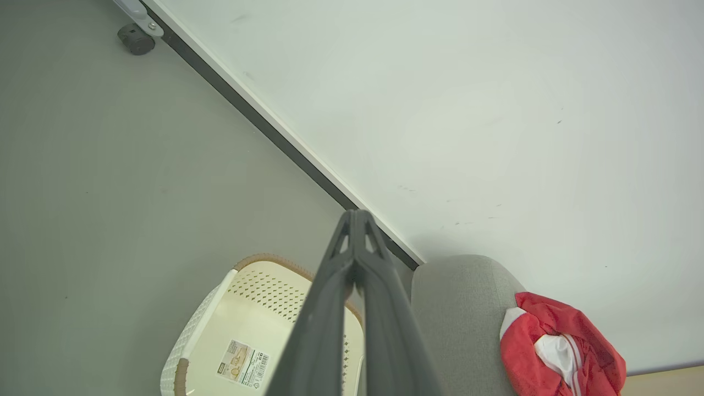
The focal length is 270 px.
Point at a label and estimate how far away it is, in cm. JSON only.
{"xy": [245, 361], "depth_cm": 46.8}
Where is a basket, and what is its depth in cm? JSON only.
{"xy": [231, 342], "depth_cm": 46.4}
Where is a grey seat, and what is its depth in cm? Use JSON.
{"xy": [465, 287], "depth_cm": 64.3}
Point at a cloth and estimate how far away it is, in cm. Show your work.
Location: (561, 359)
Endpoints: (500, 344), (610, 344)
Span in the image = 610 − 500 = 110 px
True span ≈ 20.2 cm
Distance = focal length × true span / span in the image = 270 × 20.2 / 110 = 49.6 cm
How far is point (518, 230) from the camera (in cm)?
77.3
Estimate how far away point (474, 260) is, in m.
0.699
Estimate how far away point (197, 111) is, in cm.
59.9
